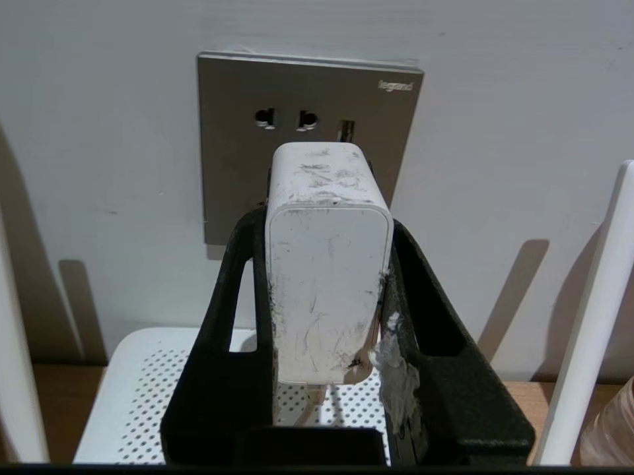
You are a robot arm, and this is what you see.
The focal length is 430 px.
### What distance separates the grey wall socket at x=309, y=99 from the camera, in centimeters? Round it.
17 centimeters or so.

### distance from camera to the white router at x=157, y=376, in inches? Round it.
It's 9 inches away.

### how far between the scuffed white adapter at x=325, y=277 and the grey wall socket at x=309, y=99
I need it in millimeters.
Roughly 92 millimeters.

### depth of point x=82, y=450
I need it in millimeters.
It's 190 millimeters away.

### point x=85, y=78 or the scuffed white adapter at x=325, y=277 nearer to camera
The scuffed white adapter at x=325, y=277, by the look of it.

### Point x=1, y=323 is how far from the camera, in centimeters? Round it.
It's about 15 centimeters away.

